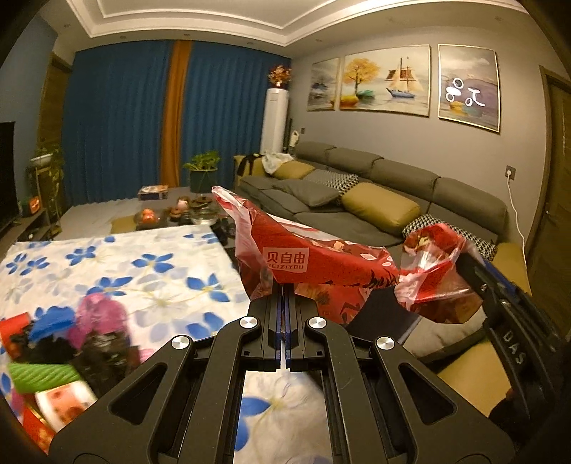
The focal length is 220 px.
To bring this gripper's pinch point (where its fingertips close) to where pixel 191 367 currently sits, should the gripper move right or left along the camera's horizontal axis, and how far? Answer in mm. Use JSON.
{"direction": "left", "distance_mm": 32}

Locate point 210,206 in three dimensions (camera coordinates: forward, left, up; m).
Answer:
(0.953, 0.330, 0.094)

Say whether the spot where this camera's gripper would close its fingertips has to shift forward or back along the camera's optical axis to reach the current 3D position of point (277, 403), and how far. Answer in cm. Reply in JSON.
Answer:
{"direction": "forward", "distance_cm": 6.4}

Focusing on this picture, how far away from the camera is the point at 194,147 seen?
9.276ft

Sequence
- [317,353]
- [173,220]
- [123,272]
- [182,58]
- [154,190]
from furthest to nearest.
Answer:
[182,58] → [154,190] → [173,220] → [123,272] → [317,353]

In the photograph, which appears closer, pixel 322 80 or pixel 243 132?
pixel 322 80

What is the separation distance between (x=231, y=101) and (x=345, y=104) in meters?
1.687

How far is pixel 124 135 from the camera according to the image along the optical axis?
86.15 inches

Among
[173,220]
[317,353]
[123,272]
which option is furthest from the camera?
[173,220]

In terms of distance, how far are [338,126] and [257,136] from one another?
1416mm

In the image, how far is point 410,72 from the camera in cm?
139.6

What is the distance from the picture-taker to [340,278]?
0.107 m

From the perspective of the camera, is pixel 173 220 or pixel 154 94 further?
pixel 154 94

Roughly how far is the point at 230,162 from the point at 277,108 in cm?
109.3

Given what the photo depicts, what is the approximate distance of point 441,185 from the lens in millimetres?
1288

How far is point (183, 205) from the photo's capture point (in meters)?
1.233

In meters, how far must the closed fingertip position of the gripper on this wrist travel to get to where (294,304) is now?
0.039

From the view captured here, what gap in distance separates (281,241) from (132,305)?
1.139 ft

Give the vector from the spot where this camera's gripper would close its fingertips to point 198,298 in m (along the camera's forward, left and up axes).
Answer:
(0.216, 0.148, -0.090)

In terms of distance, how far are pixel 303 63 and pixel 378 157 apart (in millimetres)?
2173

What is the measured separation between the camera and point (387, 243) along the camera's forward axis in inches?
50.58

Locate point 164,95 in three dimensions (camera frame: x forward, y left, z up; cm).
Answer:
(227.0, 164.5, 183.0)

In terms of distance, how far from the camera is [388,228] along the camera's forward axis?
1.402 m

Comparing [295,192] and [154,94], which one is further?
[154,94]

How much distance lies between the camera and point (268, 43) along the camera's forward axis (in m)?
2.342

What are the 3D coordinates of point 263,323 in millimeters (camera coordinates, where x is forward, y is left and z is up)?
(83, 8, -39)

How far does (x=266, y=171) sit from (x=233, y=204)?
2.624 metres
